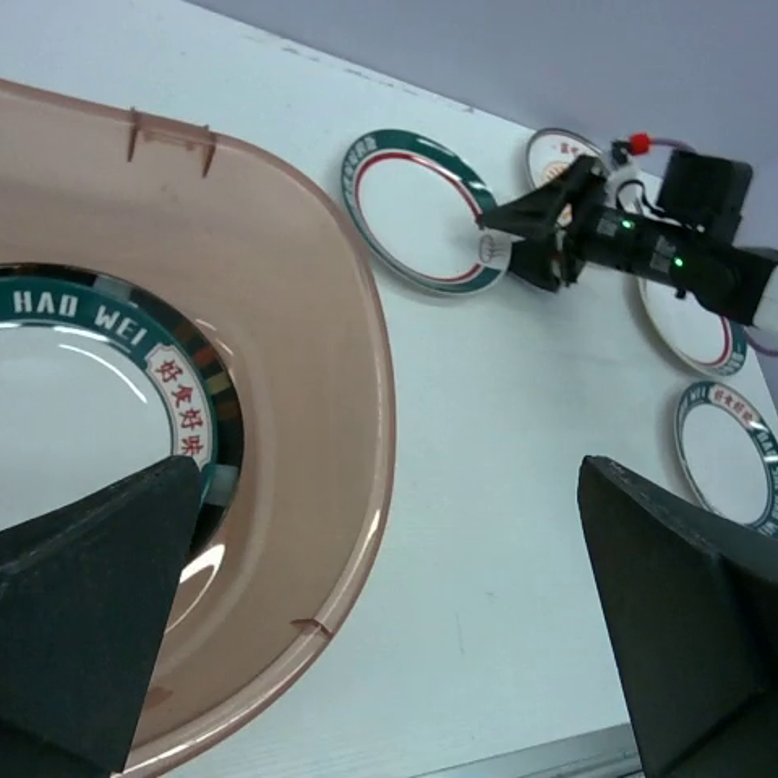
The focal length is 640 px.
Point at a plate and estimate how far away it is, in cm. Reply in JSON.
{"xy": [415, 198], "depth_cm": 65.7}
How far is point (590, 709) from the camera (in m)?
0.527
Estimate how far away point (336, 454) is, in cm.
37.0
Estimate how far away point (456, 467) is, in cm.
55.2
